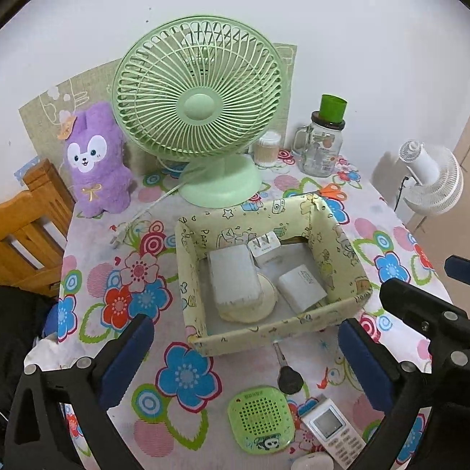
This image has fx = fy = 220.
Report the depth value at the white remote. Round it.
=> Approx. 19 cm
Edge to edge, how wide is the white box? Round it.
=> Approx. 6 cm
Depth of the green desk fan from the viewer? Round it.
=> Approx. 21 cm
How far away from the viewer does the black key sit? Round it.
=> Approx. 25 cm
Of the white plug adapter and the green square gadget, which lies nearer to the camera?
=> The green square gadget
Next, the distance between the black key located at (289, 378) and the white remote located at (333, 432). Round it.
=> Approx. 10 cm
